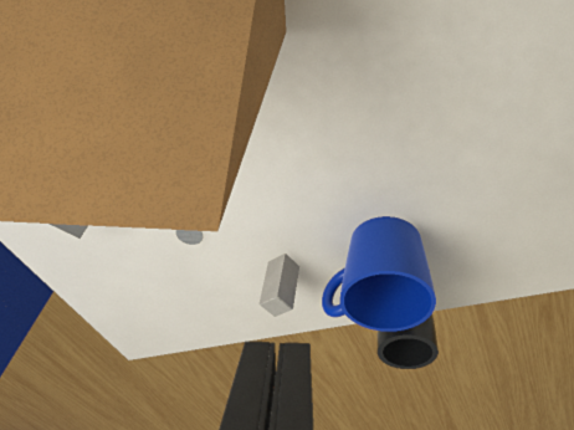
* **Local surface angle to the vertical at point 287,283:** 0 degrees
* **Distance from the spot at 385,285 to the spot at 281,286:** 9.0 centimeters
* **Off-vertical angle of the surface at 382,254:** 5 degrees
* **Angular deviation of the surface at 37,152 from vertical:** 25 degrees
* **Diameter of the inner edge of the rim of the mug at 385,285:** 6.6 centimeters
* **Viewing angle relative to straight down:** 43 degrees
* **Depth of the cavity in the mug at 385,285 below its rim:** 5.8 centimeters
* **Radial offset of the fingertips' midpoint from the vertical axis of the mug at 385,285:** 19.2 centimeters
